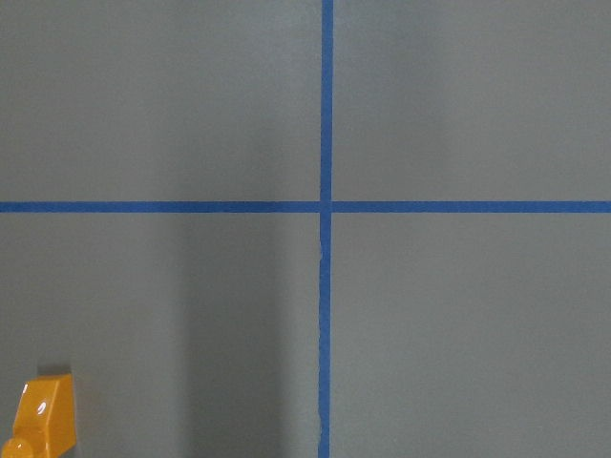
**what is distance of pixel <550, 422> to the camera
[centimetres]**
About 36.7 cm.

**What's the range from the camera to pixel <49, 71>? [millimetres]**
About 406 mm.

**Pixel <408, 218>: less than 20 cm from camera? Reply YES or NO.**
NO.

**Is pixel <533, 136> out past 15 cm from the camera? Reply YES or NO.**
YES.

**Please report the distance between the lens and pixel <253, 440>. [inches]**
About 15.1 in.

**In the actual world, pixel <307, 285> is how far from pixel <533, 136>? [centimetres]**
About 23.1 cm.

